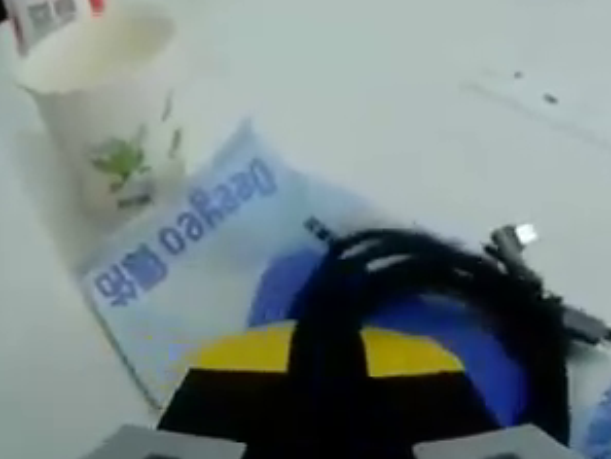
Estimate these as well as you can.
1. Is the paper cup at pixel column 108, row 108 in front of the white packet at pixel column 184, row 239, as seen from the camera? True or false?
true
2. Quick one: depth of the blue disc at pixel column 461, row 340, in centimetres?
Estimated at 14.8 centimetres.
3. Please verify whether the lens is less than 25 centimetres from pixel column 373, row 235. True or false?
true
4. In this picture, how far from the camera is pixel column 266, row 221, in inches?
The depth is 7.1 inches.
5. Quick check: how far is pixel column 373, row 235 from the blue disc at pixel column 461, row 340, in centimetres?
Best guess: 5.3 centimetres.
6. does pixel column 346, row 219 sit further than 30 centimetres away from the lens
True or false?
false
